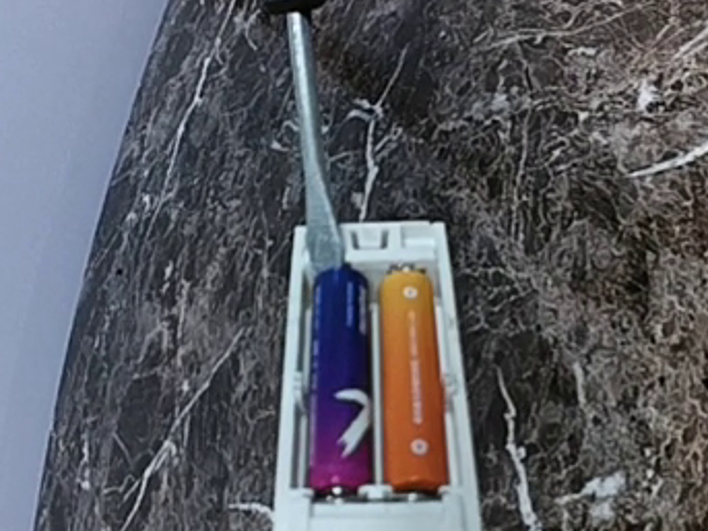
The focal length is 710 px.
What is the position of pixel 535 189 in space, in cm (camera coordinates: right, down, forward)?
(8.0, -3.4, 30.6)

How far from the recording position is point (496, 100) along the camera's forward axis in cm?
34.4

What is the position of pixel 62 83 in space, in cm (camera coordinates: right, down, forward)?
(-31.6, -20.1, 71.5)

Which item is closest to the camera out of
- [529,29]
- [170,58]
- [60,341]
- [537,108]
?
[537,108]

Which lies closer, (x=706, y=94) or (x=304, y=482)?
(x=304, y=482)

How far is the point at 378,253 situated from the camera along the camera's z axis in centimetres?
12.9

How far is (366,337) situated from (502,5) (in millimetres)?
307

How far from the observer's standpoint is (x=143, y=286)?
54.2 cm

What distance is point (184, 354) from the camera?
46.0cm

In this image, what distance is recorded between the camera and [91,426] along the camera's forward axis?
52.5 cm

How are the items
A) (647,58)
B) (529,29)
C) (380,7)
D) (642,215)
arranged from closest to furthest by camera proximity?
(642,215)
(647,58)
(529,29)
(380,7)

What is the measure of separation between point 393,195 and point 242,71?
9.90 inches

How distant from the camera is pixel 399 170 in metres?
0.376

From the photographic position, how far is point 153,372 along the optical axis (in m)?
0.480

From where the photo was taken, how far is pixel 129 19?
2.607 feet

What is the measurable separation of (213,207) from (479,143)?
233 mm

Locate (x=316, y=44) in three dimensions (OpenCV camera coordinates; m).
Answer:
(-0.027, -0.158, 0.491)

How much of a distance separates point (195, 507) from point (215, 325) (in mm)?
116

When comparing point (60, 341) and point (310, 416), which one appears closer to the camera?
point (310, 416)

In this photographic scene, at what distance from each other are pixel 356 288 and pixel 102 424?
452 millimetres

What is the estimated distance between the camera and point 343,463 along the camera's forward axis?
0.098 meters

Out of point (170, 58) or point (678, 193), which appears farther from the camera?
point (170, 58)
